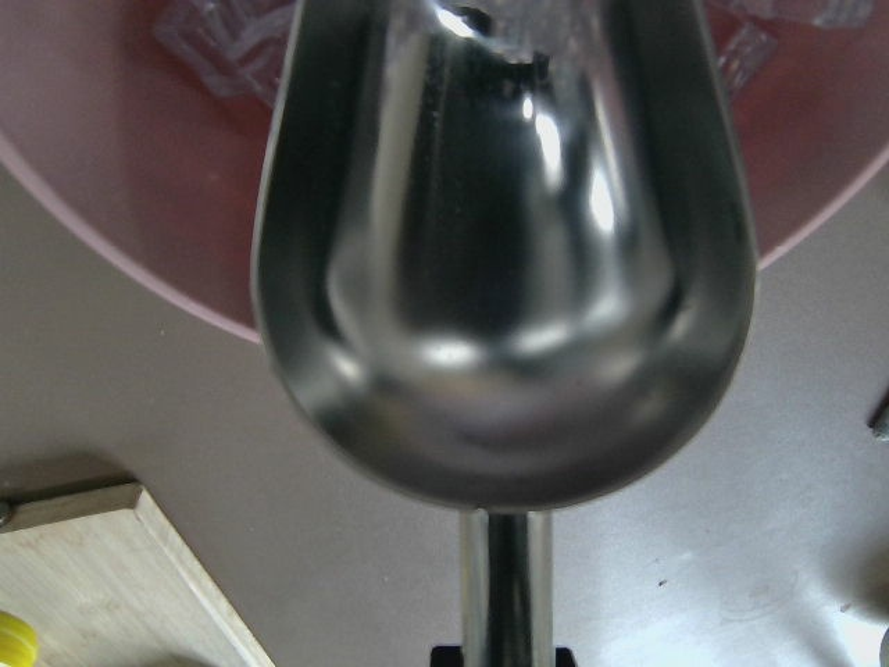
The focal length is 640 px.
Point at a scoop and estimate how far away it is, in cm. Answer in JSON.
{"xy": [504, 267], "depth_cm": 11.8}
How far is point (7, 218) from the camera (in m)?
0.221
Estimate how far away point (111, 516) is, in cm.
29.7
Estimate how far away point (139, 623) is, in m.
0.355
